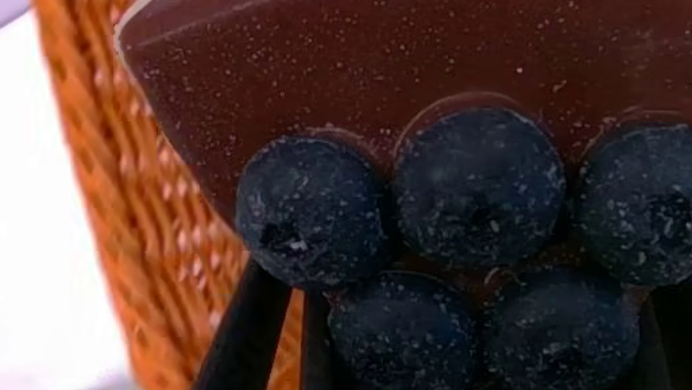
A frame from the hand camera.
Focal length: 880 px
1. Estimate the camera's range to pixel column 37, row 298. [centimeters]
roughly 38.6 cm
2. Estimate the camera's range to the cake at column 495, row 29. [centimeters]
roughly 7.0 cm
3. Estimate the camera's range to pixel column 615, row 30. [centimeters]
roughly 6.9 cm
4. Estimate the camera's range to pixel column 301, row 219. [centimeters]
roughly 7.5 cm
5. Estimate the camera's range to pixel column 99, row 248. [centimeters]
roughly 25.4 cm
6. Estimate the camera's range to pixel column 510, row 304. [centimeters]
roughly 7.9 cm
